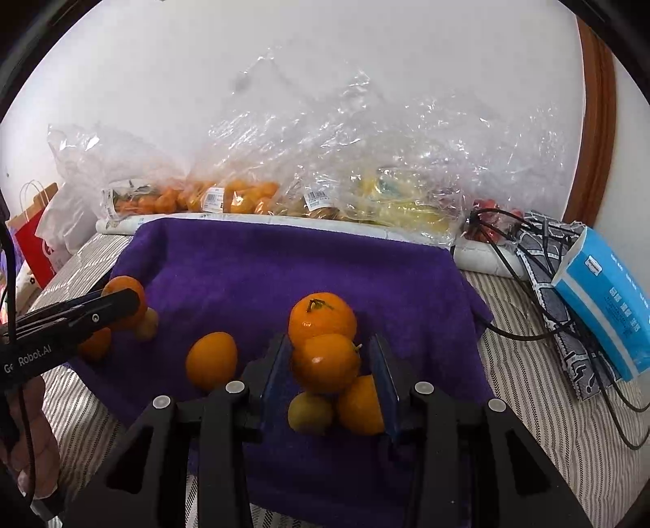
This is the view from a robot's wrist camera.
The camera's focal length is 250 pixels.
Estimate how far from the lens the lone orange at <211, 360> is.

Close to 0.130 m.

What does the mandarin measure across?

My estimate is 0.034 m.

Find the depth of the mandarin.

0.113 m, roughly.

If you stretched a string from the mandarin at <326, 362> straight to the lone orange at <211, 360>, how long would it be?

About 0.071 m, straight-line.

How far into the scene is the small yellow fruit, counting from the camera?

Somewhere near 0.115 m.

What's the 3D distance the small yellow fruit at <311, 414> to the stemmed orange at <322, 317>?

It's about 0.057 m.

